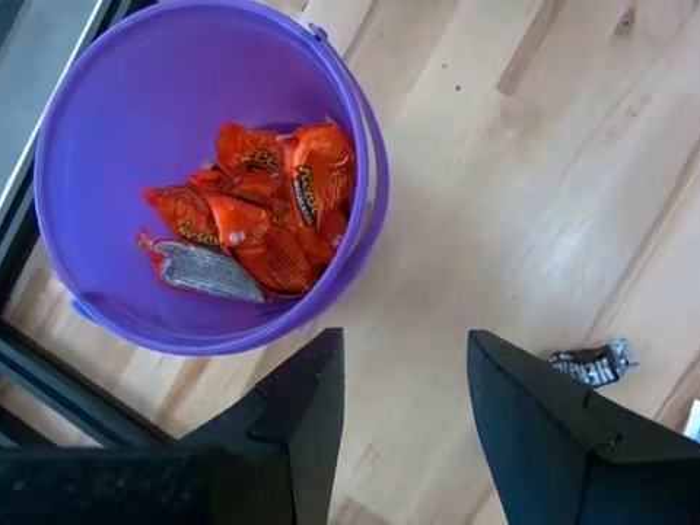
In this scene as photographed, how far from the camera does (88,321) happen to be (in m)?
0.33

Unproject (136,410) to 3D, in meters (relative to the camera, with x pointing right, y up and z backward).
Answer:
(-0.146, -0.101, -0.325)

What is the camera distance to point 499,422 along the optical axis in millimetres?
86

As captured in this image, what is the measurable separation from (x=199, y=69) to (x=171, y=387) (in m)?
0.20

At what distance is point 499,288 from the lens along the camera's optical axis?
0.28m

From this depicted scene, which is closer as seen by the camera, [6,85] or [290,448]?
[290,448]

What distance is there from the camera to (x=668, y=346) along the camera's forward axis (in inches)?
10.31

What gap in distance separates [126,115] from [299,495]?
222 millimetres

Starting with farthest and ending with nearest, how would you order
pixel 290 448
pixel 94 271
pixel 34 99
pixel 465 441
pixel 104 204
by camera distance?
pixel 34 99
pixel 465 441
pixel 104 204
pixel 94 271
pixel 290 448

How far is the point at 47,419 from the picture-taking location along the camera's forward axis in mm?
335

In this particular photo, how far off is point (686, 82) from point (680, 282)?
0.373ft

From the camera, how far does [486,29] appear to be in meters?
0.28

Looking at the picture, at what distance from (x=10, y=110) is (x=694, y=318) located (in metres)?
1.71

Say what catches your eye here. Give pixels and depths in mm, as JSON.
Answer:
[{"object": "purple cup", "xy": [207, 174], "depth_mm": 287}]

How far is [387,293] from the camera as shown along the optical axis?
293 mm

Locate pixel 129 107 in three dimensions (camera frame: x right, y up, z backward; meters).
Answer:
(-0.106, 0.075, -0.231)

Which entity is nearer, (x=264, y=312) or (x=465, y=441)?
(x=264, y=312)

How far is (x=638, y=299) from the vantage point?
0.870ft
